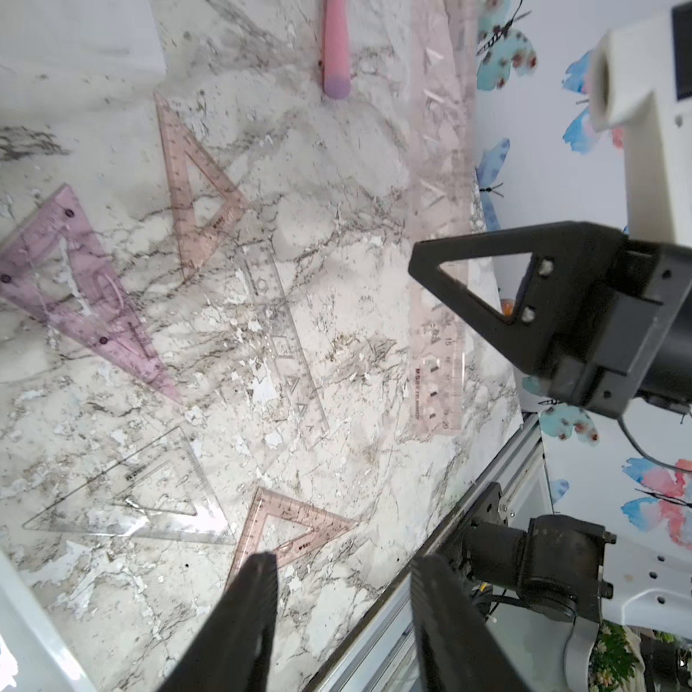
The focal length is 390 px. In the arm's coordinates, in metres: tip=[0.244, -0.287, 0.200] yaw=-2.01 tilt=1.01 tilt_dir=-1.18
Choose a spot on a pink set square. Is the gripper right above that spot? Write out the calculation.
Pink set square: at (198, 198)
Where the gripper would land: (104, 499)
Gap right in the picture ≈ 0.035 m
Gap up in the picture ≈ 0.186 m
Picture right, in the arm's axes = (cos(yaw), sin(yaw)) = (cos(-2.01), sin(-2.01)) = (-0.425, -0.905)
Picture up, in the arm's axes = (-sin(yaw), cos(yaw)) = (0.905, -0.425)
Move = gap right × picture right + gap up × picture up = 0.035 × (-0.425, -0.905) + 0.186 × (0.905, -0.425) = (0.153, -0.111) m
Goal = tip + move = (0.244, -0.287) + (0.153, -0.111) = (0.397, -0.398) m
Length of the move = √(0.153² + (-0.111)²) = 0.189 m
Lined up (within 0.02 m)? 0.189 ≥ 0.02, so no
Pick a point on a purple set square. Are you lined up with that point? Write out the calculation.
Purple set square: at (72, 286)
Where the gripper would land: (104, 499)
Gap right in the picture ≈ -0.029 m
Gap up in the picture ≈ 0.108 m
Picture right, in the arm's axes = (cos(yaw), sin(yaw)) = (cos(-2.01), sin(-2.01)) = (-0.425, -0.905)
Picture up, in the arm's axes = (-sin(yaw), cos(yaw)) = (0.905, -0.425)
Move = gap right × picture right + gap up × picture up = -0.029 × (-0.425, -0.905) + 0.108 × (0.905, -0.425) = (0.110, -0.020) m
Goal = tip + move = (0.244, -0.287) + (0.110, -0.020) = (0.354, -0.307) m
Length of the move = √(0.110² + (-0.020)²) = 0.112 m
Lined up (within 0.02 m)? 0.112 ≥ 0.02, so no
